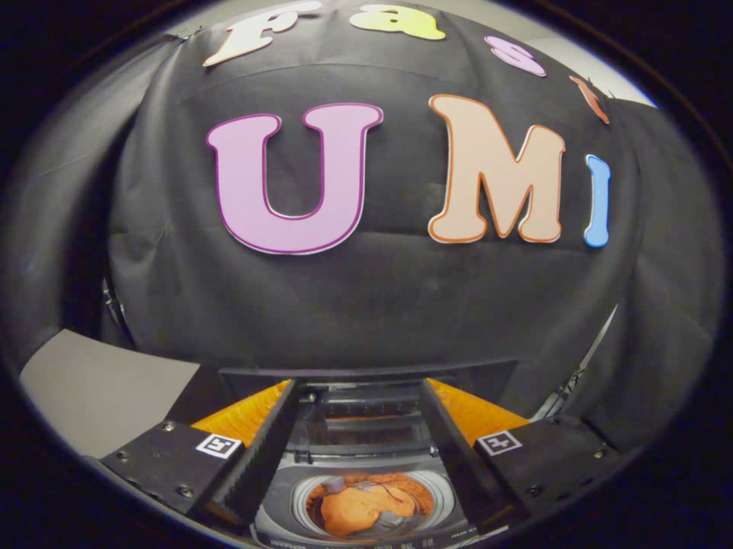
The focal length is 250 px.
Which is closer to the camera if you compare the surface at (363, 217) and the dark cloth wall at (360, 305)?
The surface at (363, 217).
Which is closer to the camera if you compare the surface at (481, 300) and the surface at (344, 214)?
The surface at (344, 214).
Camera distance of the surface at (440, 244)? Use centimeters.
42.4 cm.
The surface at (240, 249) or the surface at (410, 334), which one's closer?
The surface at (240, 249).
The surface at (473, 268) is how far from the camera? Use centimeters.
44.5 cm.
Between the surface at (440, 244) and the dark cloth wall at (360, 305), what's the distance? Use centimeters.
19.8 cm.
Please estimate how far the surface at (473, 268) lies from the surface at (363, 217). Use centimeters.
23.1 cm.
